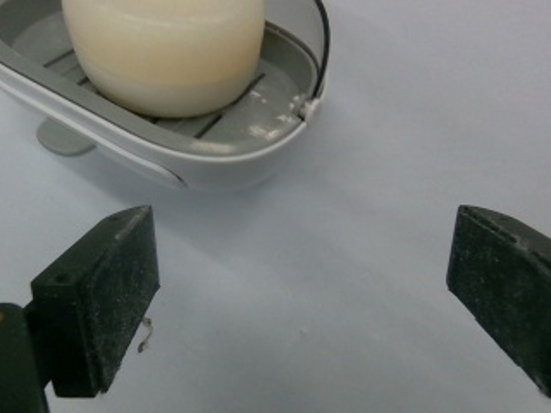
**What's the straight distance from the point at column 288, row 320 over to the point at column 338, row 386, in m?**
0.032

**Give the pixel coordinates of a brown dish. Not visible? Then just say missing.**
missing

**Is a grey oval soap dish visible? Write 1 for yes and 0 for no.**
1

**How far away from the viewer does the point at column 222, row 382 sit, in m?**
0.153

